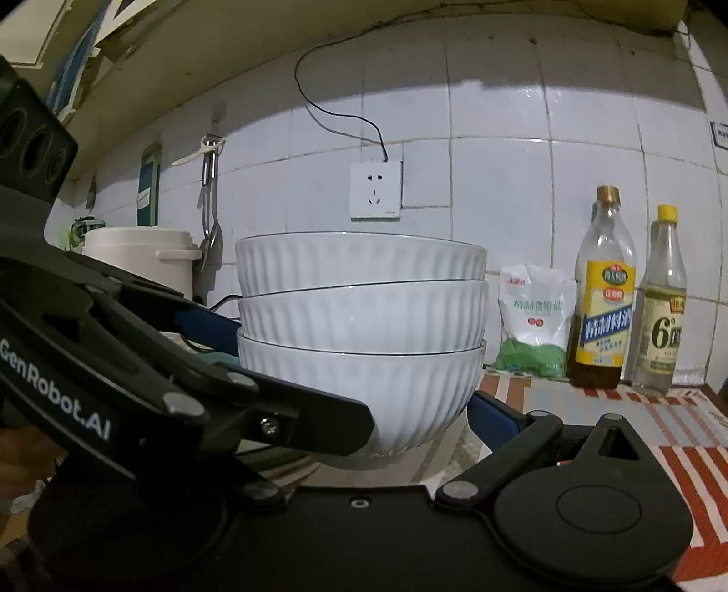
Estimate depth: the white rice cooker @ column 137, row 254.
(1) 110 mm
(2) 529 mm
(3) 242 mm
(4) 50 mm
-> (2)
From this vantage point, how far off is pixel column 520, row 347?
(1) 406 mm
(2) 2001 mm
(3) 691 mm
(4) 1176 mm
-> (1)
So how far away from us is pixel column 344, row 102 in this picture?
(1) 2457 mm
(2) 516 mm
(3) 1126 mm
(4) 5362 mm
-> (2)
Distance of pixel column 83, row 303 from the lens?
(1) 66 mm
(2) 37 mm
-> (1)
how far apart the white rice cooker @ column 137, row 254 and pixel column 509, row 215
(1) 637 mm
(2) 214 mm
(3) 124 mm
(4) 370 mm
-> (1)
